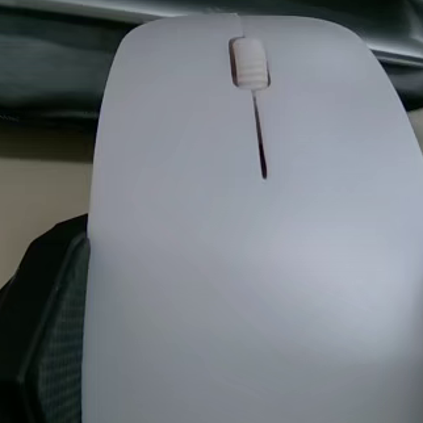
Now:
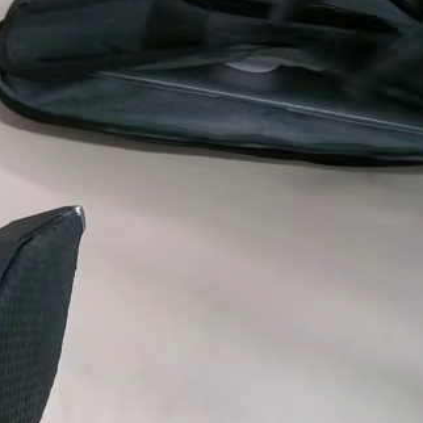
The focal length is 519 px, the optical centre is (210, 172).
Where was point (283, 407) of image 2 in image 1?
out of view
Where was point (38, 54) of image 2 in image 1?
out of view
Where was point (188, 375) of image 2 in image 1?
out of view
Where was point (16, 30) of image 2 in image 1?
out of view
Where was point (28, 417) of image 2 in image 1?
on the gripper
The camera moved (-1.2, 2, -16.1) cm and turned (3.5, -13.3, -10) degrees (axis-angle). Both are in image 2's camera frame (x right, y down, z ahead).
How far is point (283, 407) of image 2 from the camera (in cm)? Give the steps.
Match in image 1: out of view, so can't triangulate
Depth by eye ≈ 23.3 cm
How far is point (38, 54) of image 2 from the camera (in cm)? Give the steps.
Match in image 1: out of view, so can't triangulate
Depth by eye ≈ 36.1 cm
